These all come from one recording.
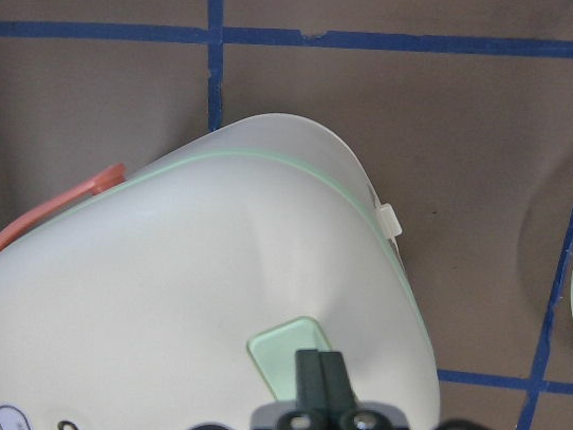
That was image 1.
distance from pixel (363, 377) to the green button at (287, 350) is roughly 2.9 cm
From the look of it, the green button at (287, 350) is 16.4 cm from the camera.
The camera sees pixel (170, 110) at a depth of 32.8 cm.
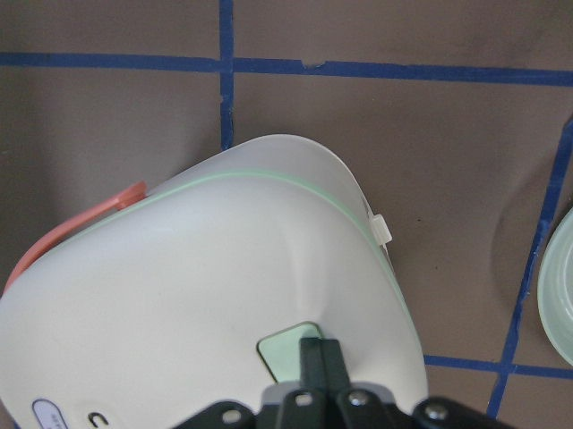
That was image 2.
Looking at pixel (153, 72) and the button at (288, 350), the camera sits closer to the button at (288, 350).
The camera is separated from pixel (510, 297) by 33.5 cm.
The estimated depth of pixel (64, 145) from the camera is 33.4 cm.
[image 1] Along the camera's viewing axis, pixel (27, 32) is 32.0 cm out.
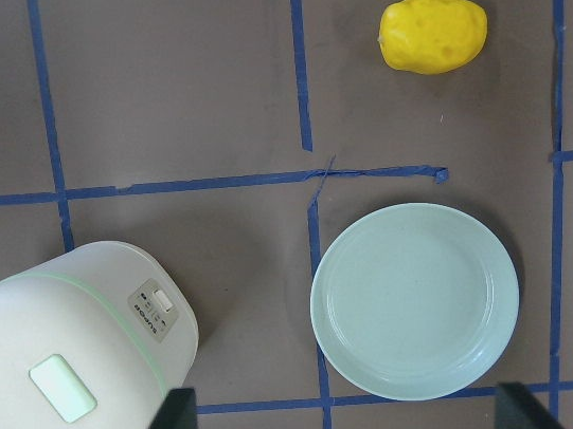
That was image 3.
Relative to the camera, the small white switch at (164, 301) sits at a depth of 42.6 cm.
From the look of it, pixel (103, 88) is 47.2 cm from the camera.
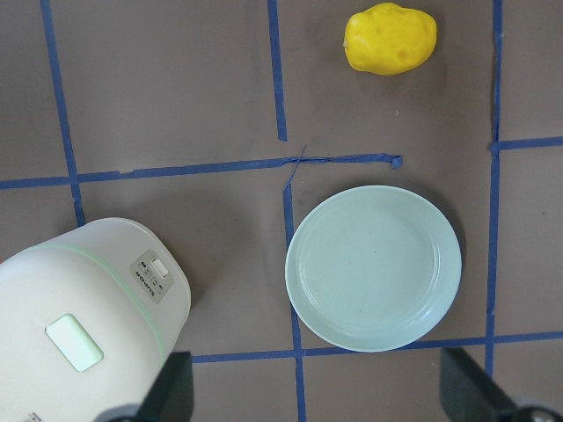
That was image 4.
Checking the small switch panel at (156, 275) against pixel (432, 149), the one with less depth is the small switch panel at (156, 275).
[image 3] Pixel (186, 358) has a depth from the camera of 43.1 cm.
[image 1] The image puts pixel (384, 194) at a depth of 33.2 cm.
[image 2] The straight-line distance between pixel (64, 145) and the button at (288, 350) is 27.7 cm.
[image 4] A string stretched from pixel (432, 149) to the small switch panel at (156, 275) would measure 32.8 cm.
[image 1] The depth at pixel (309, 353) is 15.6 cm.
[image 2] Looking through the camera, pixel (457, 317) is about 34.7 cm away.
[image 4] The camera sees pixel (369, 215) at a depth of 46.7 cm.
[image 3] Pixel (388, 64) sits 43.8 cm from the camera.
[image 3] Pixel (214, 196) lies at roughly 48.5 cm from the camera.
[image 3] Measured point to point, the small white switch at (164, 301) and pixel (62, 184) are 16.8 cm apart.
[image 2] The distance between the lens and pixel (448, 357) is 36.2 cm.
